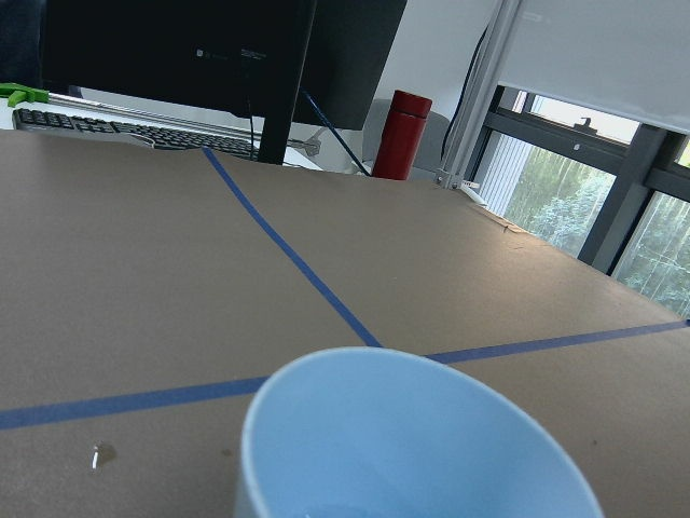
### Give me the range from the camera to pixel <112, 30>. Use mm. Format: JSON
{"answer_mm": 589}

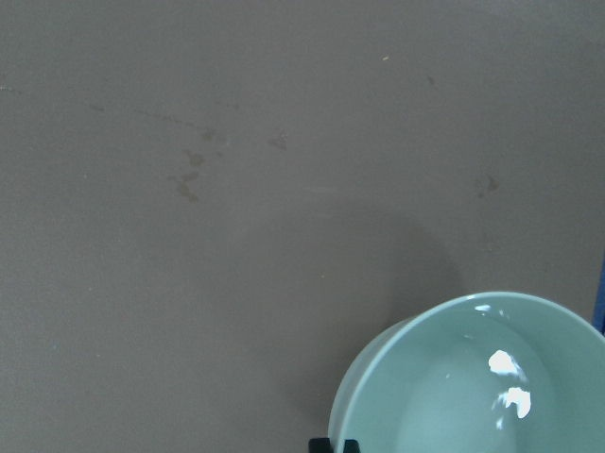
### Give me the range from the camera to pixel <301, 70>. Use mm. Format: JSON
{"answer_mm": 195}

